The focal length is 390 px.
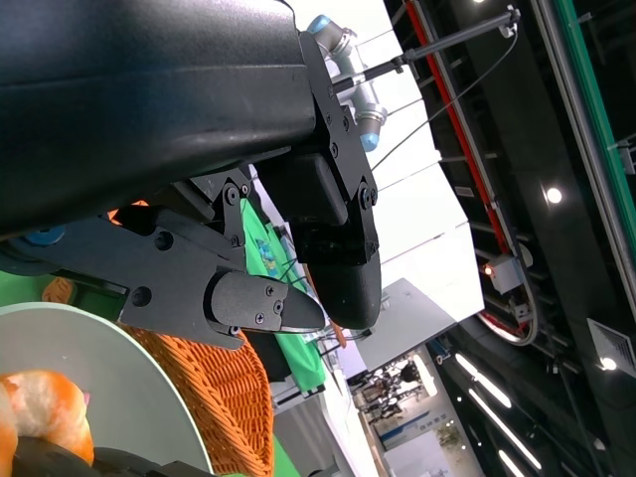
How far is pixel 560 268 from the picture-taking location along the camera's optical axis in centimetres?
414.4

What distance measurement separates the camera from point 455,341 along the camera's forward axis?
5.809 meters

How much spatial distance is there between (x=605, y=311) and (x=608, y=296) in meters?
0.192

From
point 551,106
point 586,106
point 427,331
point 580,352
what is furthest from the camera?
point 580,352

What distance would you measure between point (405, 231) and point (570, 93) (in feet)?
5.200

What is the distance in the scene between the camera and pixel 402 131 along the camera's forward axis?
1843 mm

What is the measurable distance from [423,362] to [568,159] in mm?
3249

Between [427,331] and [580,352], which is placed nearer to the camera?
[427,331]

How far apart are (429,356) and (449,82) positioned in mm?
3761

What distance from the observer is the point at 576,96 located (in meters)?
2.523

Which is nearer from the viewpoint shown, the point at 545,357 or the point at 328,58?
the point at 328,58

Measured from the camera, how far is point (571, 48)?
2.358 m

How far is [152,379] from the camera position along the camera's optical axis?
0.254 meters

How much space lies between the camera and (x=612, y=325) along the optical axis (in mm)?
3650

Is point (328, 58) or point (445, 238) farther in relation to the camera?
point (445, 238)

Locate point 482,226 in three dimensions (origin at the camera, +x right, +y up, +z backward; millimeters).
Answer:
(2138, 185, -5249)

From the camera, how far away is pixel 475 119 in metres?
4.001

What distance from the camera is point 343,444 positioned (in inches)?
44.13

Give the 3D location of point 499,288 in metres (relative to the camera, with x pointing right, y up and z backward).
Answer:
(2.242, -0.629, -4.962)

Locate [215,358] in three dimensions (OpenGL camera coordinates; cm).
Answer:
(-13.8, -14.9, -48.7)

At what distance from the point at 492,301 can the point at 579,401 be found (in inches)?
61.46

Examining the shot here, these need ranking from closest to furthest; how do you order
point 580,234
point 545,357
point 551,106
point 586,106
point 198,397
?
point 198,397 → point 586,106 → point 551,106 → point 580,234 → point 545,357

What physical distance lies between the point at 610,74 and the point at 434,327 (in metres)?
2.498
